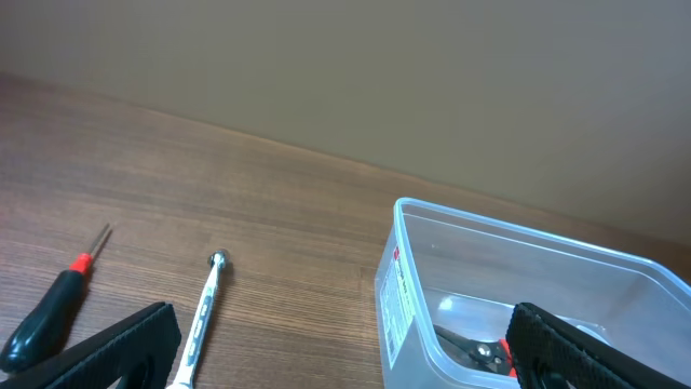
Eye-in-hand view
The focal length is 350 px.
If you edit the photo so the wrench at (219,257) and the pliers at (481,356) trade places, would the wrench at (219,257) then be on the left or right of the pliers at (481,356)?
Right.
From the camera's perspective, should a hand pushing the wrench at (219,257) sideways toward the gripper start on its left or right side?
Left.
Suppose the picture is rotated 180 degrees. Which side of the gripper would the pliers at (481,356) then be on, left or right?
Left.
With a gradient filter shading the upper part of the frame, which of the pliers at (481,356) or the wrench at (219,257) receives heavier shading?
The wrench.
Reading the picture downward from its upper edge, which comes last, the wrench at (219,257) or the screwdriver at (37,336)?
The screwdriver.
